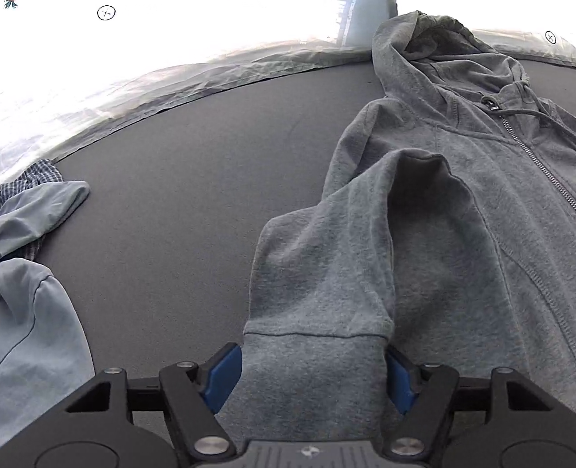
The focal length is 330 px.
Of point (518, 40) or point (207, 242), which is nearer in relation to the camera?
point (207, 242)

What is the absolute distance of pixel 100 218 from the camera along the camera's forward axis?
0.32 meters

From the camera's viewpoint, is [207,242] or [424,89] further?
[424,89]

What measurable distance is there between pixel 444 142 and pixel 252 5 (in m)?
0.33

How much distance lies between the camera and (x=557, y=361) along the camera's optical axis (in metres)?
0.13

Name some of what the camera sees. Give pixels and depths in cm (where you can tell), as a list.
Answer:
- plaid cloth [21, 188]
- grey zip hoodie [531, 214]: 19.8 cm
- light blue garment [13, 303]

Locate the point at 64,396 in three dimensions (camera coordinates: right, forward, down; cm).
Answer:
(-16.9, 18.2, 11.2)

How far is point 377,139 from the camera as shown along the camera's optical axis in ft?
0.88

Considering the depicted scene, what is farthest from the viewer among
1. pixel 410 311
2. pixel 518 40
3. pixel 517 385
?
pixel 518 40

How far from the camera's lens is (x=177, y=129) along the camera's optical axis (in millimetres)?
402

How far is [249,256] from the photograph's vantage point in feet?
0.77

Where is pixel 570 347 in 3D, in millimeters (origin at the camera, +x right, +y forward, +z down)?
(161, 129, 59)

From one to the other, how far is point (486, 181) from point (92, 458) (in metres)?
0.28

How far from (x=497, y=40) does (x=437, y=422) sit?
2.055 feet

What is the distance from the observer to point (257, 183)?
0.29 metres

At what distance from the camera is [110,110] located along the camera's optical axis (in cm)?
46.5

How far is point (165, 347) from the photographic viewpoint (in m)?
0.20

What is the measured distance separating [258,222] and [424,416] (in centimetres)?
20.7
